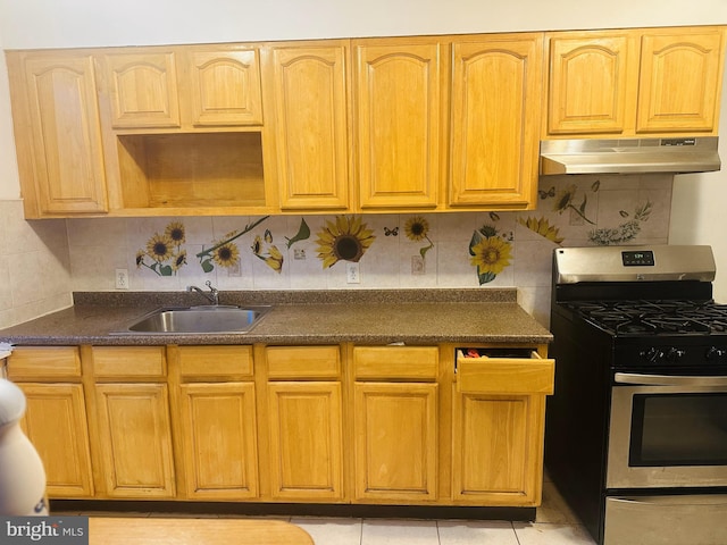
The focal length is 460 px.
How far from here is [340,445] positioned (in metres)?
1.99

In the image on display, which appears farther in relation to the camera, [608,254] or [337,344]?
[608,254]

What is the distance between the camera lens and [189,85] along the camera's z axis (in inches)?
80.5

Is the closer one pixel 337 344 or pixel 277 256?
pixel 337 344

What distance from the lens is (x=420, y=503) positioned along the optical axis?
201 centimetres

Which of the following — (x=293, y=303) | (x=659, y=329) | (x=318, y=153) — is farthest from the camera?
(x=293, y=303)

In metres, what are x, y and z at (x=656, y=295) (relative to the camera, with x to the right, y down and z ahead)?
(1.44, 0.11, 2.27)

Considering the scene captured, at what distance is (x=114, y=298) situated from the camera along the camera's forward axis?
8.21 ft

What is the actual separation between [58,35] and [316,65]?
117cm

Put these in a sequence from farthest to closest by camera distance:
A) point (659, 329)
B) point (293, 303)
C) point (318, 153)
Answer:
point (293, 303) > point (318, 153) > point (659, 329)

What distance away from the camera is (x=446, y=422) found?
6.39 feet

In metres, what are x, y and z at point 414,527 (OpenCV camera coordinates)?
(0.22, 1.12, 2.03)

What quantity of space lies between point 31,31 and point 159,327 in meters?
1.47

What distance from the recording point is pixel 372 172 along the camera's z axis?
81.9 inches

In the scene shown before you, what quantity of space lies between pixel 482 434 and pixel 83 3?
2556mm

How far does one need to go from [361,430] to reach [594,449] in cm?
95

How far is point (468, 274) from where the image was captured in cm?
243

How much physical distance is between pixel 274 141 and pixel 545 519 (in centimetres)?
208

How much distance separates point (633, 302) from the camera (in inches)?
87.5

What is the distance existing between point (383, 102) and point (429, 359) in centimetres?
112

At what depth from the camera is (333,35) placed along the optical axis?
79.0 inches

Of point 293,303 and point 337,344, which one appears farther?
point 293,303

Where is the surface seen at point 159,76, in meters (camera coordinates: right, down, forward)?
(-0.90, -0.87, 2.05)
